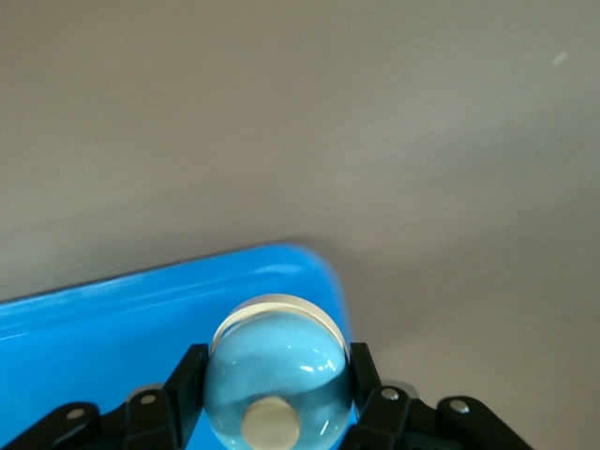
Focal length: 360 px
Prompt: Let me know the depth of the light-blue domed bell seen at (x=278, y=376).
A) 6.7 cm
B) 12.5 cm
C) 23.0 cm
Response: B

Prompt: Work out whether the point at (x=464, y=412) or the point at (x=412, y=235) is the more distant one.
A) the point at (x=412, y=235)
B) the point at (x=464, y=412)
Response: A

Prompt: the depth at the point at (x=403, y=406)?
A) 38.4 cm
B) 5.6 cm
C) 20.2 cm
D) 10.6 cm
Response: D

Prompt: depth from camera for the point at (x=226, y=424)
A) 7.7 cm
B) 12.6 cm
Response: B

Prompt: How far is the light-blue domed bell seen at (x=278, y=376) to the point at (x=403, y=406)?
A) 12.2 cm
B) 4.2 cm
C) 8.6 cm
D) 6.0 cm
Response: B

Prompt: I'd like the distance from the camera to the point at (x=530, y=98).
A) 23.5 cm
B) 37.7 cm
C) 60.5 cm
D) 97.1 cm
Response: A

